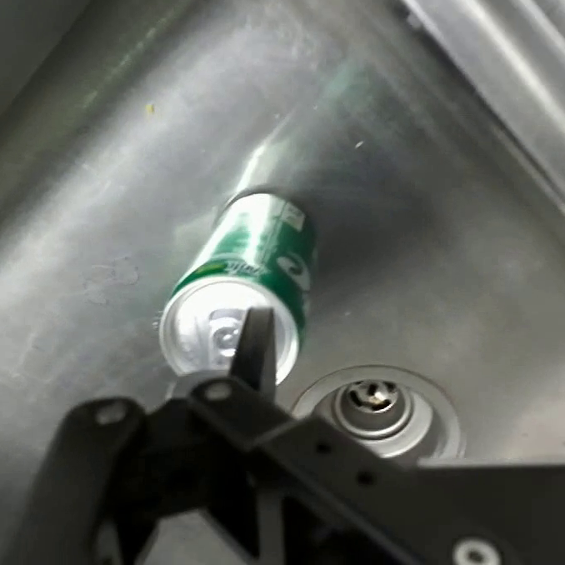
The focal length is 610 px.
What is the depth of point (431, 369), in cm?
36.7
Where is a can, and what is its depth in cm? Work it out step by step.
Pixel: (249, 272)
Endpoints: (182, 277), (308, 294)
Size in the image = √((308 − 182)² + (294 − 277)²) = 127 px
Real size ≈ 5.1 cm
Distance from the camera = focal length × real size ÷ size in the image = 610 × 5.1 ÷ 127 = 24.5 cm
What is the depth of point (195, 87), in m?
0.30
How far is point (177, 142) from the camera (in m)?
0.31
